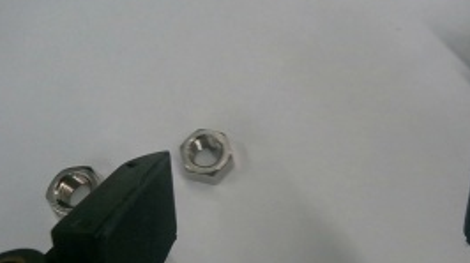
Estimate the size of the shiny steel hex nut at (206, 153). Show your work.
Actual span ≈ 2.4 cm
Opposite edges: (206, 129), (206, 182)
Span in pixels = 182 - 129 = 53 px
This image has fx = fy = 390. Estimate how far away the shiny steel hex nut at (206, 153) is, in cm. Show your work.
Distance from the camera = focal length · actual span / span in pixels = 390 · 2.4 / 53 = 17.7 cm
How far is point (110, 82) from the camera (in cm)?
19.0
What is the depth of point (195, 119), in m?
0.18
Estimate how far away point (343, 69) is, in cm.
19.7
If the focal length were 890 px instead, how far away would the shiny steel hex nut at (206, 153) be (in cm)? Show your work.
Distance from the camera = focal length · actual span / span in pixels = 890 · 2.4 / 53 = 40.3 cm
